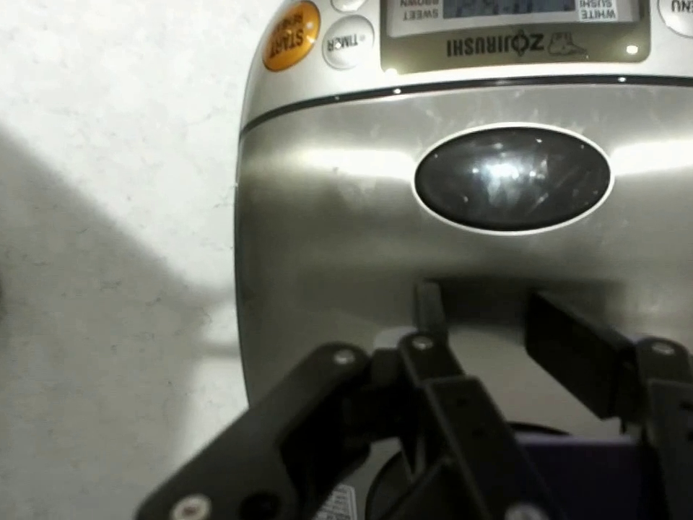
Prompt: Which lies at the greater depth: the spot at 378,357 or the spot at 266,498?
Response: spot at 378,357

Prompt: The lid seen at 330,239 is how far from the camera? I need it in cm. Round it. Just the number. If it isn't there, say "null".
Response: 18

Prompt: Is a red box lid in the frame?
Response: No

